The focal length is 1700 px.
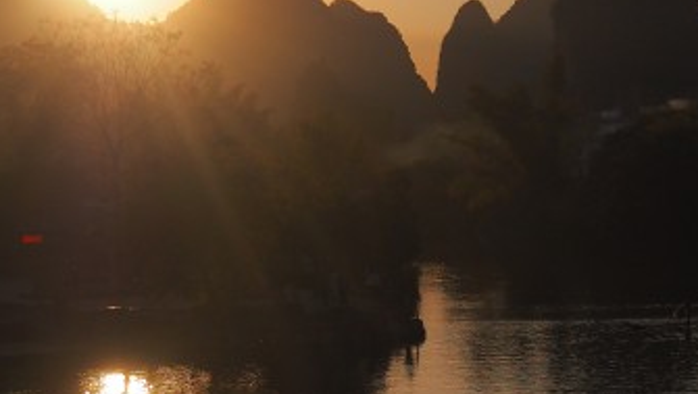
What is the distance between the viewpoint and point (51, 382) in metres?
80.2

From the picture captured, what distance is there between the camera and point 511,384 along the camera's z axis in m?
78.5

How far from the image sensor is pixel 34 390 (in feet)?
254

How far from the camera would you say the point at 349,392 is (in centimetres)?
7737
